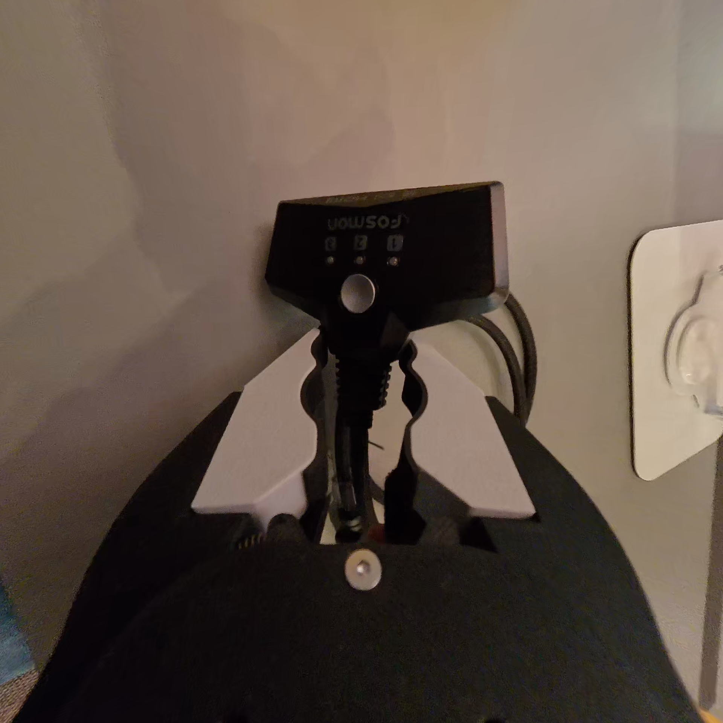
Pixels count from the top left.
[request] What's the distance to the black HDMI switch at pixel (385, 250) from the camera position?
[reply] About 0.111 m.
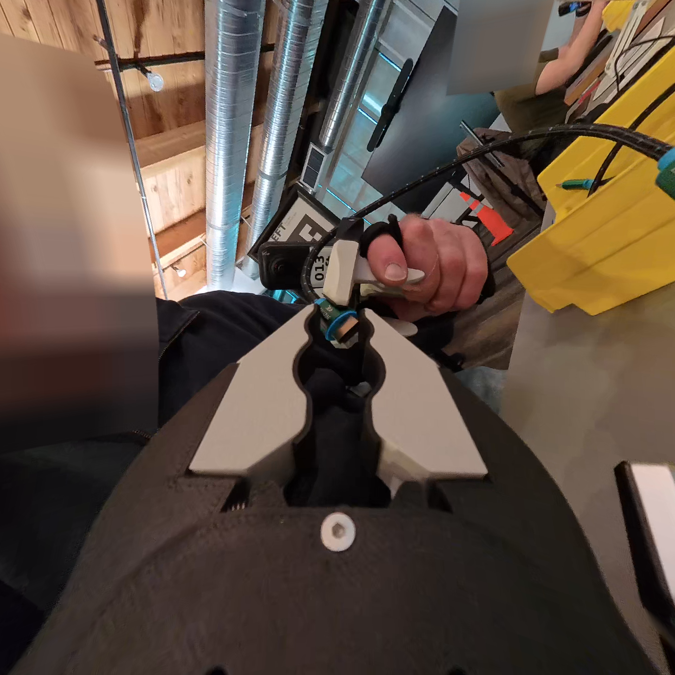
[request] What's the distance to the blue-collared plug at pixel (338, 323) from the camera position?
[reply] About 0.145 m.
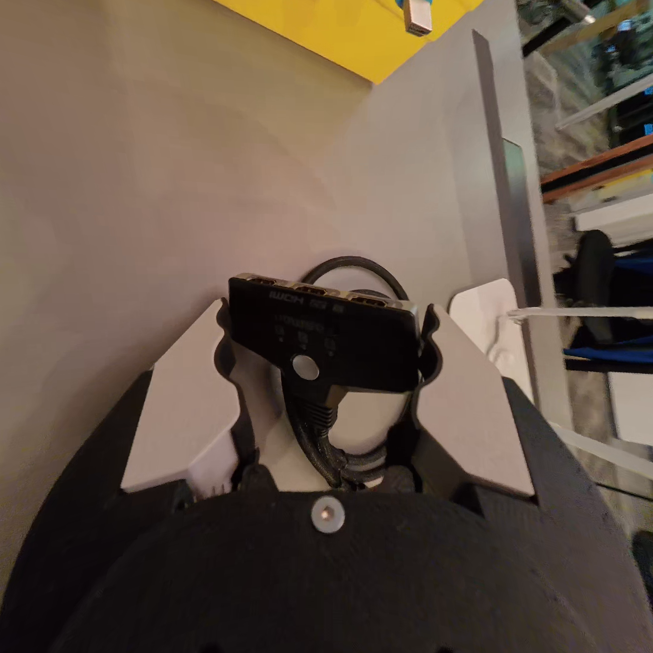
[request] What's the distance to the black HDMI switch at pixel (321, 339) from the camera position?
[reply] About 0.123 m.
